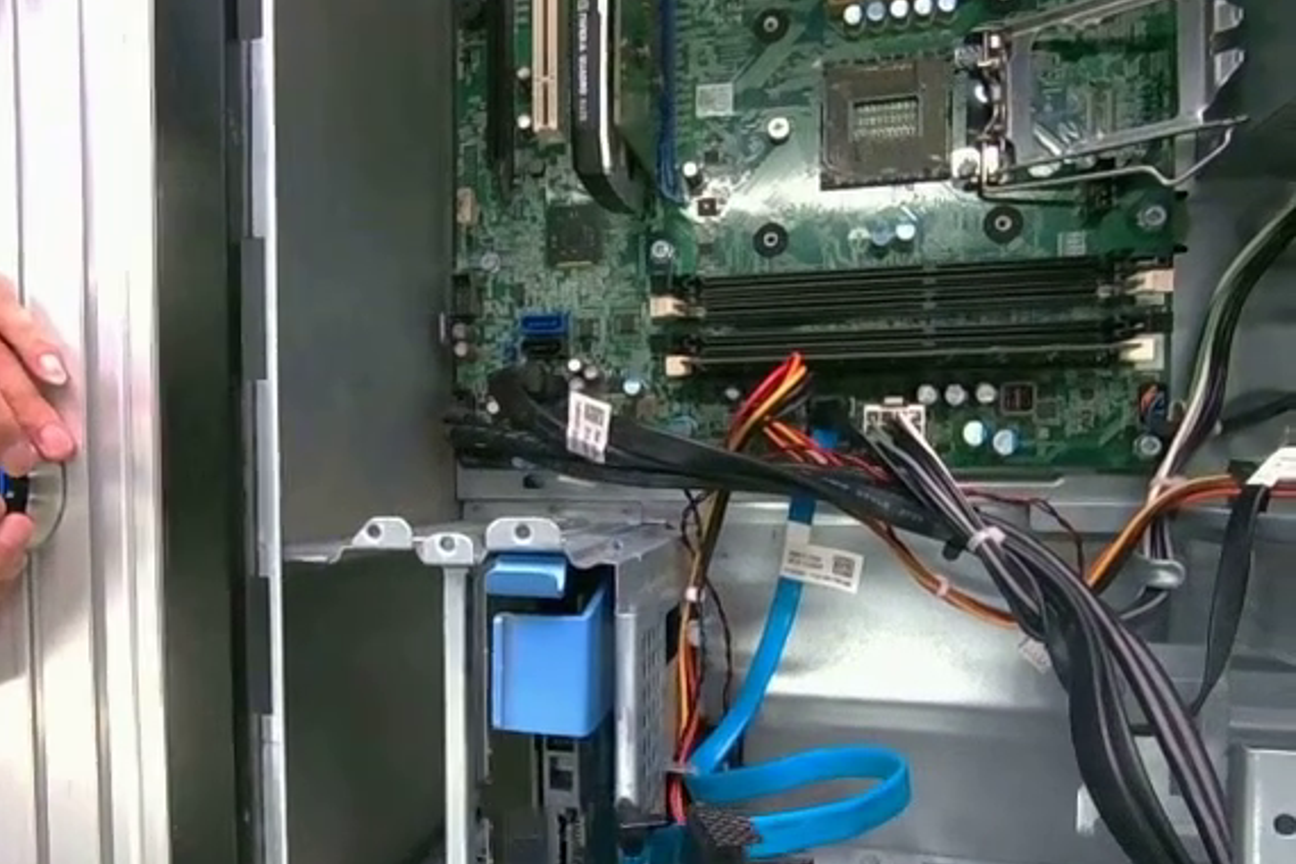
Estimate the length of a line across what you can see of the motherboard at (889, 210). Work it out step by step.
Physical size ≈ 24.4 cm
Edges: (455, 210), (1181, 210)
Size in pixels = 1181 - 455 = 726 px
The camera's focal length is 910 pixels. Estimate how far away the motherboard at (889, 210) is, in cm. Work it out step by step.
Distance = focal length · physical size / size in pixels = 910 · 24.4 / 726 = 30.6 cm
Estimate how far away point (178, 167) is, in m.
0.200
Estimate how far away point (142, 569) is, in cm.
42.1
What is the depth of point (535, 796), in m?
0.204
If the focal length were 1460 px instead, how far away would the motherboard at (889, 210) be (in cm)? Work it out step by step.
Distance = focal length · physical size / size in pixels = 1460 · 24.4 / 726 = 49.1 cm
